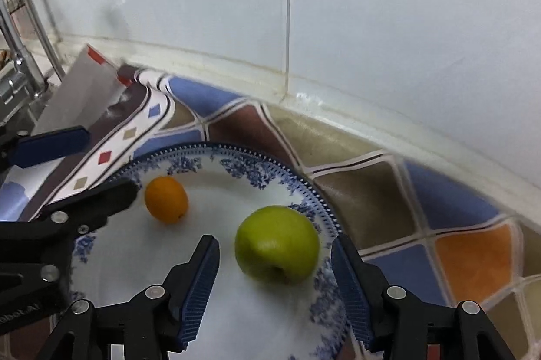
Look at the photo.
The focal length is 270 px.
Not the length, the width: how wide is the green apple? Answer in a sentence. A grasp on the green apple requires a jaw opening of about 47 mm.
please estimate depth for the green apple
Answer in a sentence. The range from the camera to the green apple is 134 mm.
